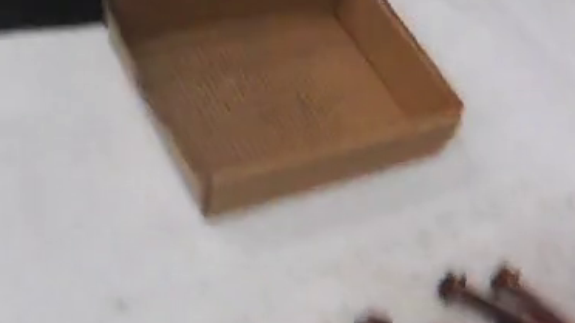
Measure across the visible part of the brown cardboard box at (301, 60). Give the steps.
True span ≈ 16.3 cm
Edges: (149, 103), (406, 31)
Span in pixels = √((406 - 149)² + (103 - 31)²) = 267 px
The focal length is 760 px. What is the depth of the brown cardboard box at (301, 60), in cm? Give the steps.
Depth = focal length · true span / span in pixels = 760 · 16.3 / 267 = 46.4 cm
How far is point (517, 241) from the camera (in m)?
0.454
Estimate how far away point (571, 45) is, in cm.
60.6
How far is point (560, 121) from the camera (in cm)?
54.0
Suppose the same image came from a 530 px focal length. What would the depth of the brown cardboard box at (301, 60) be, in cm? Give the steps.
Depth = focal length · true span / span in pixels = 530 · 16.3 / 267 = 32.4 cm
